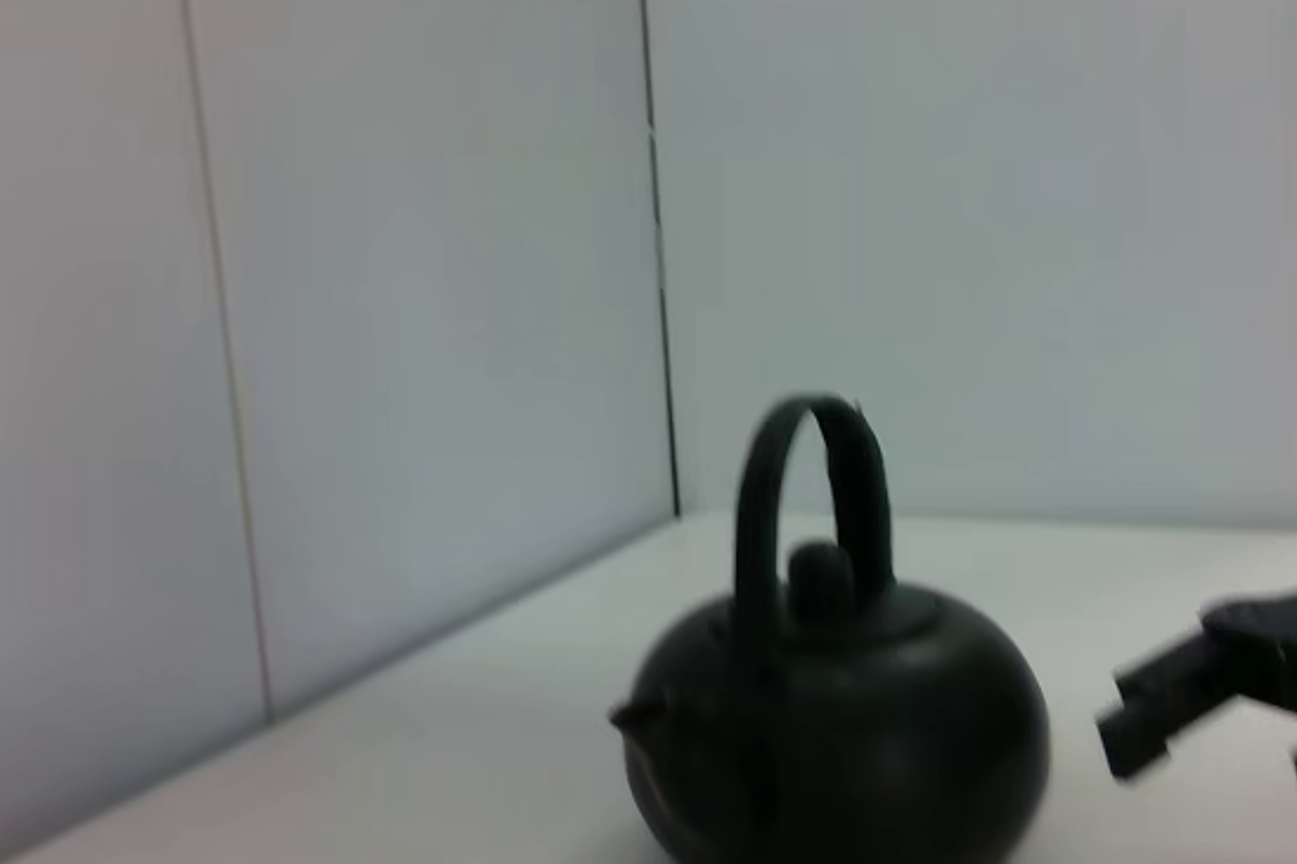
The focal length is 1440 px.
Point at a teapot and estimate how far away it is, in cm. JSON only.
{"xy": [839, 746], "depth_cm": 41.2}
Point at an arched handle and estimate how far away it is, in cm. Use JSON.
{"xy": [855, 458], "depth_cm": 48.6}
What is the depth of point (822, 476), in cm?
97.2
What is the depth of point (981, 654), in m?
0.437
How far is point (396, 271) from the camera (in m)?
0.750
